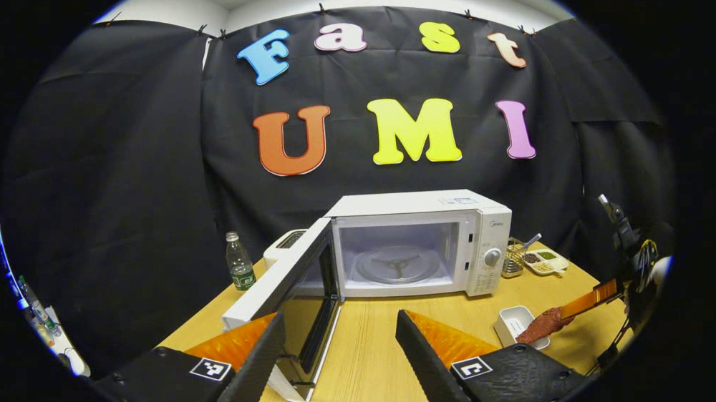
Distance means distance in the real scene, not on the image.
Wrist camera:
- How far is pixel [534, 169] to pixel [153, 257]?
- About 1517 mm
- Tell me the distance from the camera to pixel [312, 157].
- About 802 mm
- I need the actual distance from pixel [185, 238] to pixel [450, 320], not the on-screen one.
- About 896 mm
